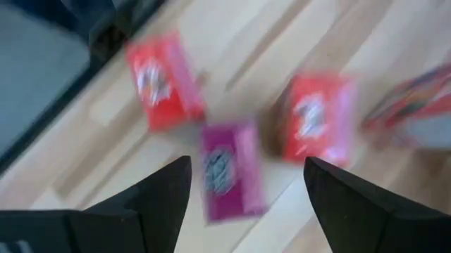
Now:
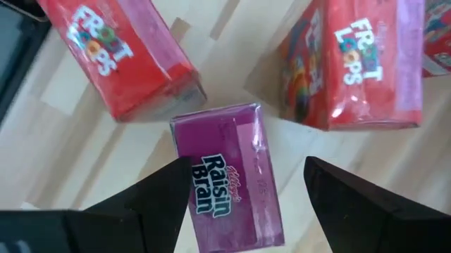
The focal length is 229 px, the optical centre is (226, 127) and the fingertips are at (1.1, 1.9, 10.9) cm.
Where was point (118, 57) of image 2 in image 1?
[160, 96]
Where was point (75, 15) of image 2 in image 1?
[144, 64]
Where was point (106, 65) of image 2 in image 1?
[153, 99]
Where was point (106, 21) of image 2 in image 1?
[160, 72]
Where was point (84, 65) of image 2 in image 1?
[141, 96]
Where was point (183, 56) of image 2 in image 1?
[200, 100]
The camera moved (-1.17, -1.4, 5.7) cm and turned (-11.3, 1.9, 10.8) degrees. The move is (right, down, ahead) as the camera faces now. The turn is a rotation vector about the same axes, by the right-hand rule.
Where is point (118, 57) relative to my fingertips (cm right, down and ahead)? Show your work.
Match in image 1: (160, 96)
Lens distortion: small, but the parallax is too slight for a reliable depth
Depth by eye ~ 9.8 cm
Right of the camera = (x - centre x) * depth / focal length = (118 - 226) * 9.8 / 229 = -4.6 cm
Down from the camera = (y - centre y) * depth / focal length = (57 - 127) * 9.8 / 229 = -3.0 cm
Offset = (right, down, depth) - fingertips = (-4.6, -3.0, 9.8) - (1.1, 1.9, 10.9) = (-5.7, -4.9, -1.1) cm
Between the fingers? no
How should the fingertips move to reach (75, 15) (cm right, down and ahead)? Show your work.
Match in image 1: (144, 64)
Lens distortion: small
Without the rotation = (144, 64) rotated by (11.3, -1.9, -10.8) degrees = (113, 30)
Disparity in x = 113 - 75 = 38 px
Pixels from centre = 113 - 226 = -113 px
Depth = (focal length * move right - pixels from centre * move ahead) / disparity = (229 * (-1.17) - (-113) * 5.7) / 38 = (-267.93 - (-644.1)) / 38 = 376.17 / 38 = 9.9 cm
Right of the camera = (x - centre x) * depth / focal length = (75 - 226) * 9.9 / 229 = -6.5 cm
Down from the camera = (y - centre y) * depth / focal length = (15 - 127) * 9.9 / 229 = -4.8 cm
Offset = (right, down, depth) - fingertips = (-6.5, -4.8, 9.9) - (1.1, 1.9, 10.9) = (-7.6, -6.7, -1.0) cm
Between the fingers? no
